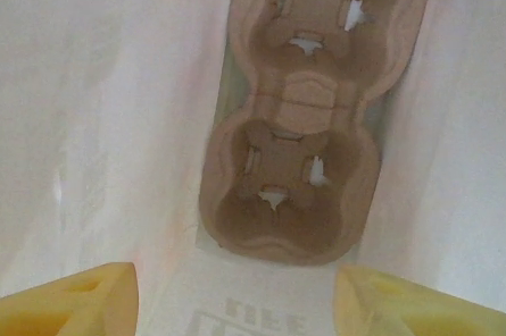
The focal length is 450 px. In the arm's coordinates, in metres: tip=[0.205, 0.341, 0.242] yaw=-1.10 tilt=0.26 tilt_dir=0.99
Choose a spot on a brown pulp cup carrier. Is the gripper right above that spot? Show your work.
Brown pulp cup carrier: at (312, 80)
Going straight down, the gripper lands at: (274, 112)
Error right in the image ≈ 0.021 m
Error up in the image ≈ 0.020 m
Image right, in the arm's axes = (cos(yaw), sin(yaw)) = (cos(-1.10), sin(-1.10)) = (0.454, -0.891)
Image up, in the arm's axes = (-sin(yaw), cos(yaw)) = (0.891, 0.454)
Move = error right × image right + error up × image up = 0.021 × (0.454, -0.891) + 0.020 × (0.891, 0.454) = (0.027, -0.010) m
New position = tip + move = (0.205, 0.341) + (0.027, -0.010) = (0.232, 0.331) m
Distance to move = √(0.027² + (-0.010)²) = 0.029 m
Lined up (within 0.02 m)? 0.029 ≥ 0.02, so no
